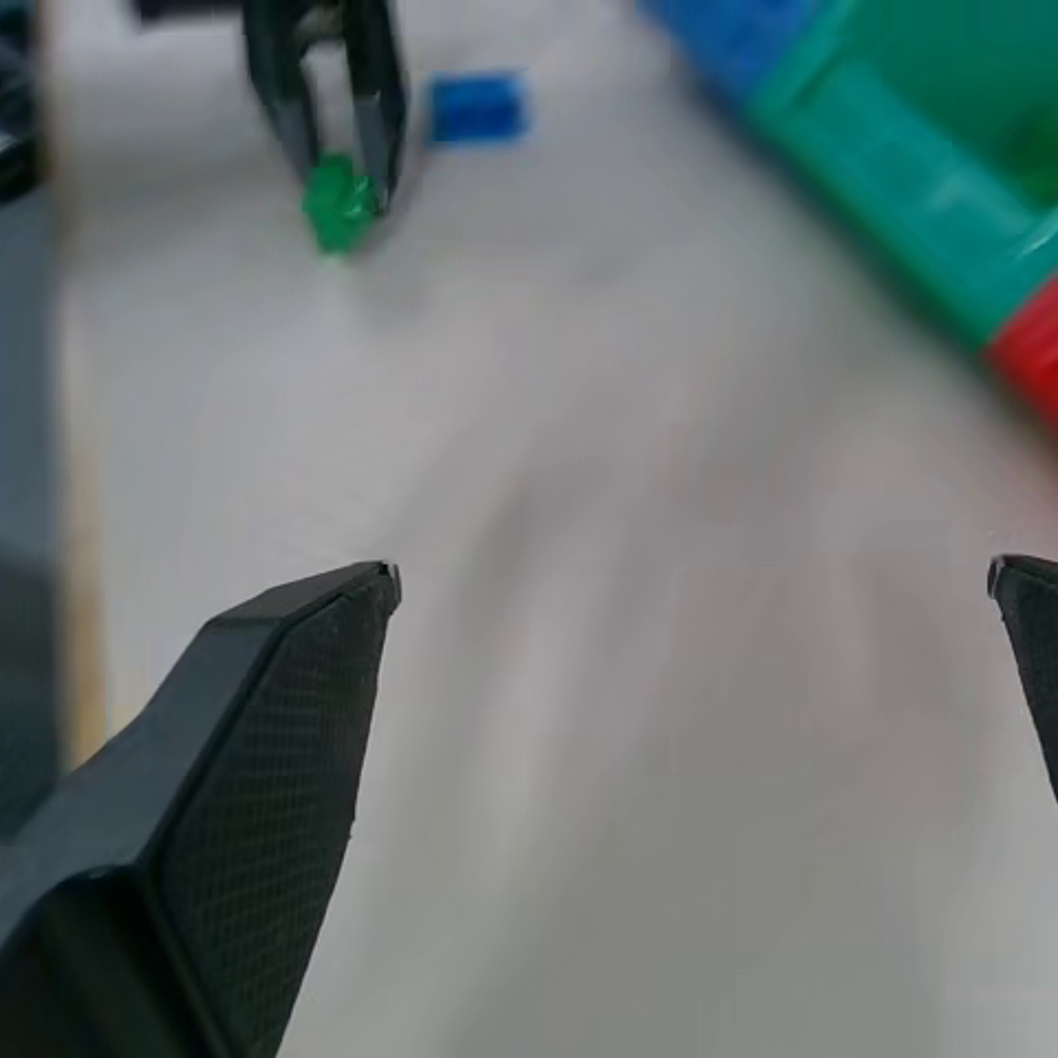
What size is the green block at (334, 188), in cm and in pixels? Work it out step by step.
True span ≈ 2.6 cm
Endpoints: (322, 159), (357, 242)
Apparent span = √((357 − 322)² + (242 − 159)²) = 90 px
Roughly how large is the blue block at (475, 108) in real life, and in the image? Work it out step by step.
True span ≈ 3.1 cm
Endpoints: (430, 108), (525, 108)
Apparent span = 525 − 430 = 95 px
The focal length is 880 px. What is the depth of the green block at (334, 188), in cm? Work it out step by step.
Depth = focal length × true span ÷ apparent span = 880 × 2.6 ÷ 90 = 25.4 cm
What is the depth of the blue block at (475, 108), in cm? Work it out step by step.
Depth = focal length × true span ÷ apparent span = 880 × 3.1 ÷ 95 = 28.7 cm
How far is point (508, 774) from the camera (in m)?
0.149
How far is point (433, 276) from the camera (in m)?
0.242
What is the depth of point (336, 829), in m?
0.081
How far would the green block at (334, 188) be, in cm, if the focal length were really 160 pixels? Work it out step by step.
Depth = focal length × true span ÷ apparent span = 160 × 2.6 ÷ 90 = 4.6 cm
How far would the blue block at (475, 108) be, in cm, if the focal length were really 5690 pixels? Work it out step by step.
Depth = focal length × true span ÷ apparent span = 5690 × 3.1 ÷ 95 = 185.7 cm
